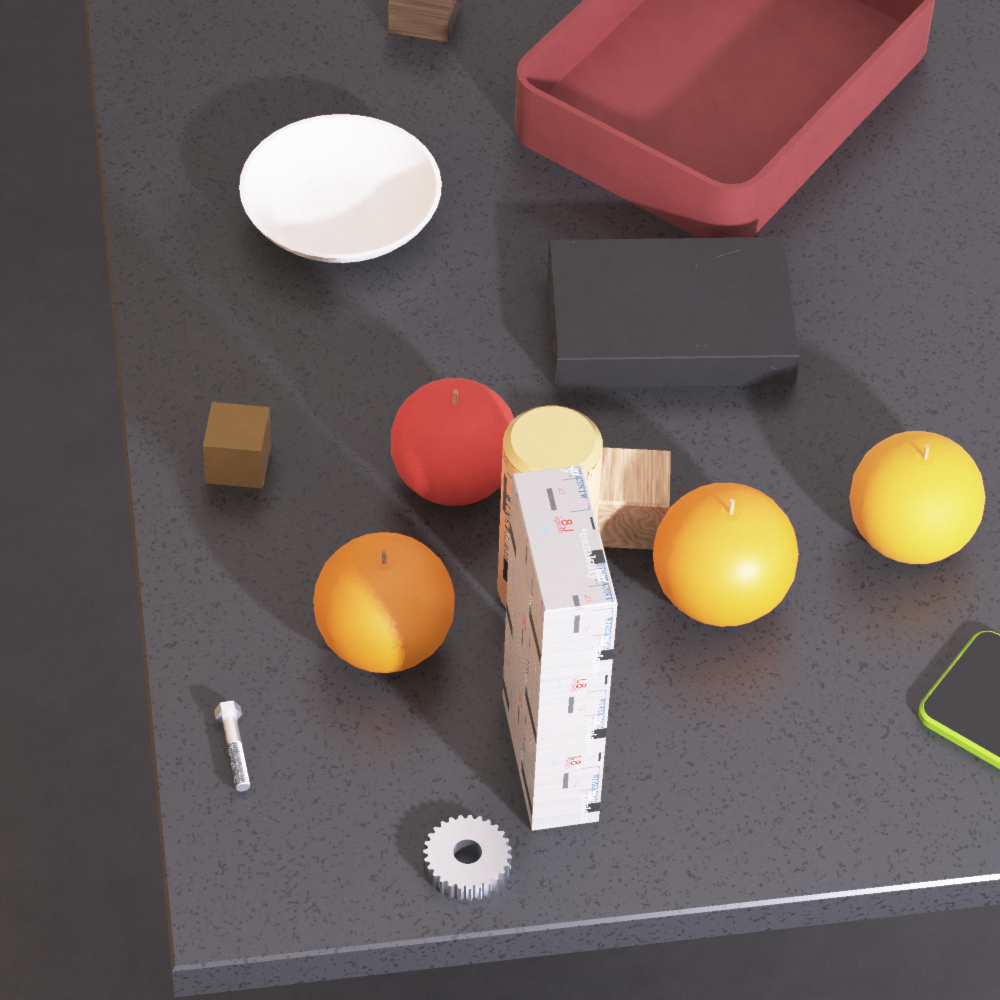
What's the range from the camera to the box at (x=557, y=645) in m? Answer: I'd estimate 1.56 meters.
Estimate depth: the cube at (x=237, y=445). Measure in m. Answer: Looks like 1.81 meters.
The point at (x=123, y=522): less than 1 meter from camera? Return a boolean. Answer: false
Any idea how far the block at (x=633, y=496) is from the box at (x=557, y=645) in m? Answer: It's about 0.24 meters.
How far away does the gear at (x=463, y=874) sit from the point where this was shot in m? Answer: Its depth is about 1.66 meters.
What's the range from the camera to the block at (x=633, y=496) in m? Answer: I'd estimate 1.78 meters.
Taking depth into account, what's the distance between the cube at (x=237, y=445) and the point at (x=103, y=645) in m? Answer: About 1.16 meters apart.
